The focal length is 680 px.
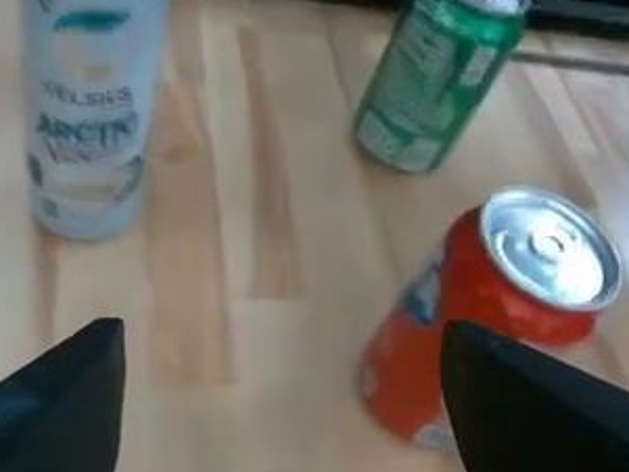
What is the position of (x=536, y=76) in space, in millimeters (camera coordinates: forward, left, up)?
(565, -175, 128)

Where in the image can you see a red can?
(490, 320)

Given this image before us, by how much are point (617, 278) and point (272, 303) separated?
0.538 ft

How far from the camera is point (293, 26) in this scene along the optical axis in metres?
0.52

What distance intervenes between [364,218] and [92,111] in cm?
18.8

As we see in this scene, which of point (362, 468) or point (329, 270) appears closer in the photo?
point (362, 468)

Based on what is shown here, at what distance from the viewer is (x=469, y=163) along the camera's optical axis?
18.51 inches

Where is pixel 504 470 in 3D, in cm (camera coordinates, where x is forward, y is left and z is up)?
(9.1, -2.4, -3.0)

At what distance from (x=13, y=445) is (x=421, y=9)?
1.138ft

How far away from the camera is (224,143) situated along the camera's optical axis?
0.42 metres

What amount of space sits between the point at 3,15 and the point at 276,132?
0.20 m

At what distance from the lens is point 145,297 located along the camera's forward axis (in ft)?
1.10

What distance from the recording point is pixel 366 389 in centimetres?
32.7

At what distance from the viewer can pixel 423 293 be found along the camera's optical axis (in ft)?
0.92

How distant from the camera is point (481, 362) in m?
0.10

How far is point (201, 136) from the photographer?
41.7 centimetres

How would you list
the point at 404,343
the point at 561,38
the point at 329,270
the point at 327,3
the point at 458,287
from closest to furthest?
the point at 458,287
the point at 404,343
the point at 329,270
the point at 327,3
the point at 561,38

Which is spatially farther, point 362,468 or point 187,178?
point 187,178
